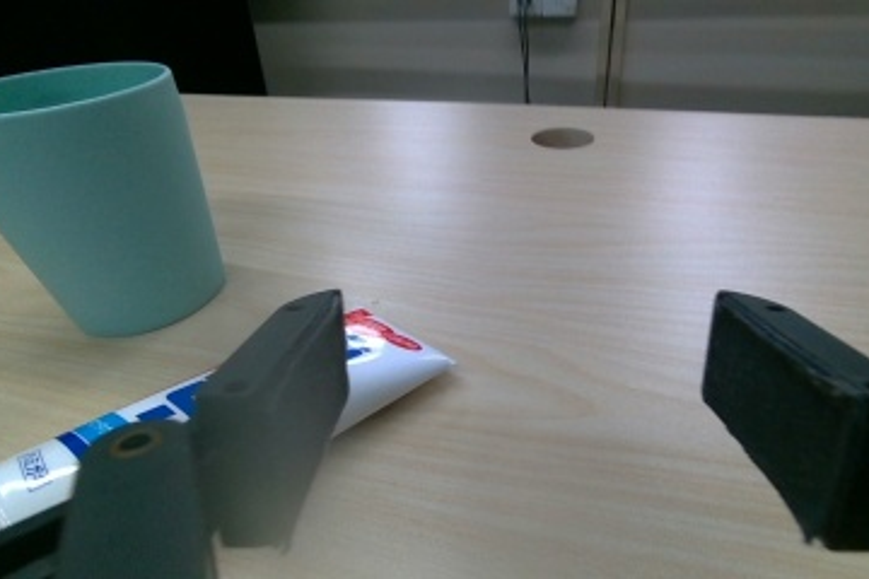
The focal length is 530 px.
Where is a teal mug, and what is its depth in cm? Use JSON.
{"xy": [83, 170], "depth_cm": 18.9}
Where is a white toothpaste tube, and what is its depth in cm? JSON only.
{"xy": [27, 483], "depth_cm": 13.2}
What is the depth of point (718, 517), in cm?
15.1
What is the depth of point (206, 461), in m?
0.066
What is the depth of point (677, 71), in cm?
129.7
